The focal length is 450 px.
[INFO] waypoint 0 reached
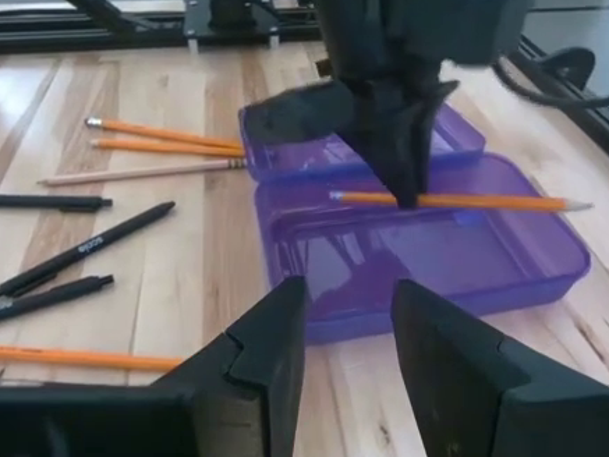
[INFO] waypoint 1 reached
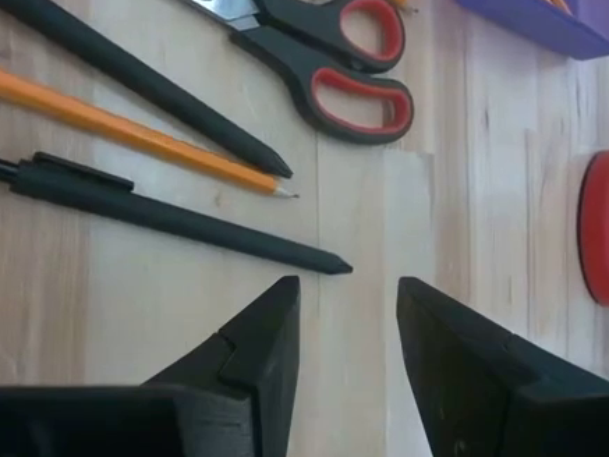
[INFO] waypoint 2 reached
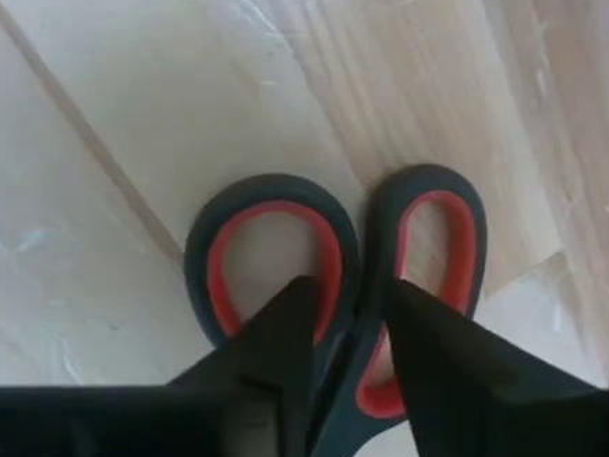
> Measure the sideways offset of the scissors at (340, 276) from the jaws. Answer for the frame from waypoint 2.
0.4 centimetres left
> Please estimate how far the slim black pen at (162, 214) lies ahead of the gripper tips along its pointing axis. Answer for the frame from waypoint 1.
4.8 centimetres
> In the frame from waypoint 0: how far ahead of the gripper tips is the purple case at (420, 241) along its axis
23.5 centimetres
